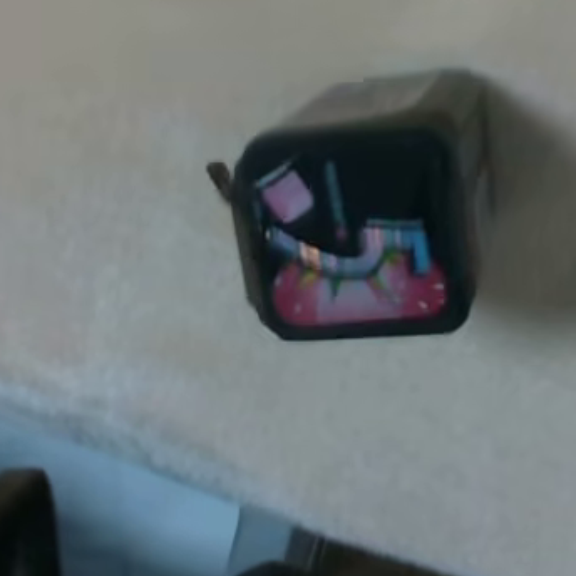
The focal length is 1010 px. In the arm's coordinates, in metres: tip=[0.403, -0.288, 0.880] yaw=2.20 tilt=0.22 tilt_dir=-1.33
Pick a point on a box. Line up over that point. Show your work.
Box: pixel (360, 226)
Where the gripper would land: (462, 318)
Gap right in the picture: about -0.020 m
Gap up in the picture: about 0.017 m
Picture right, in the arm's axes = (cos(yaw), sin(yaw)) = (cos(2.20), sin(2.20)) = (-0.589, 0.808)
Picture up, in the arm's axes = (-sin(yaw), cos(yaw)) = (-0.808, -0.589)
Move = gap right * picture right + gap up * picture up = -0.020 * (-0.589, 0.808) + 0.017 * (-0.808, -0.589) = (-0.002, -0.026) m
New position = tip + move = (0.403, -0.288) + (-0.002, -0.026) = (0.401, -0.314) m
Length of the move = sqrt((-0.002)^2 + (-0.026)^2) = 0.026 m
Lined up to begin with (within 0.02 m)? 0.026 >= 0.02, so no
